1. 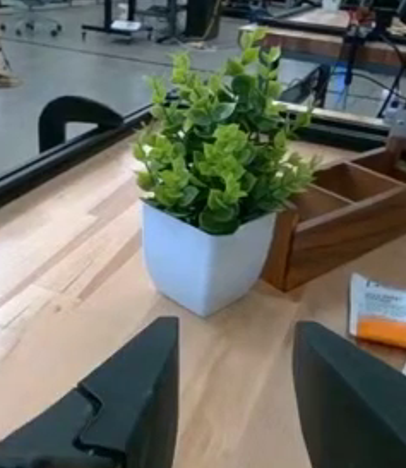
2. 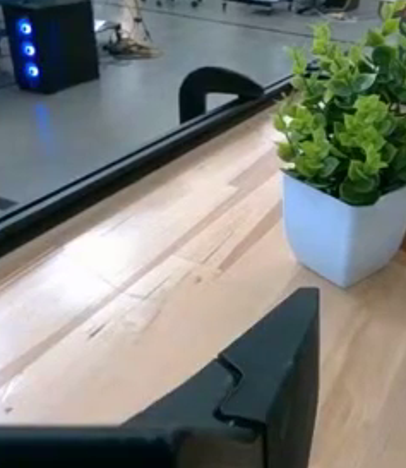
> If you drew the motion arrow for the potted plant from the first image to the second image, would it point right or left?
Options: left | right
right
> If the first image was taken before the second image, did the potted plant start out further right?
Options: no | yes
no
